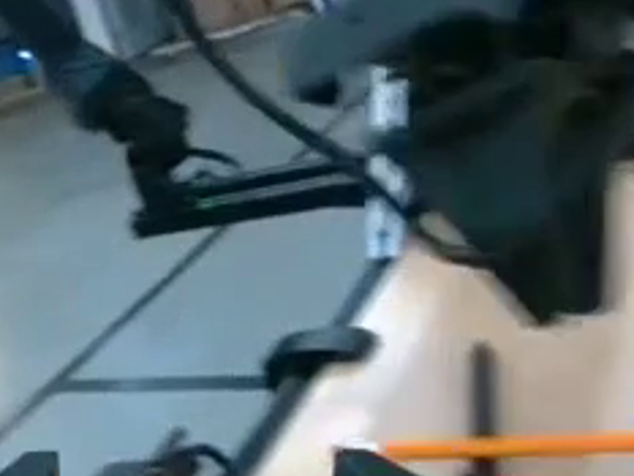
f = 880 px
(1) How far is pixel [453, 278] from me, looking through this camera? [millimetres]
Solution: 548
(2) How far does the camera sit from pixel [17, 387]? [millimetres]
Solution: 2582
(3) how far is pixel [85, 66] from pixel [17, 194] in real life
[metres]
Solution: 4.226
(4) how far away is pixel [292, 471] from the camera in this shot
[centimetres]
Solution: 40.1
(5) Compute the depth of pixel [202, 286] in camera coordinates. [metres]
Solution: 3.005
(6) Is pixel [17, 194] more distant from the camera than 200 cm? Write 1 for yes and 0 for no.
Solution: 1
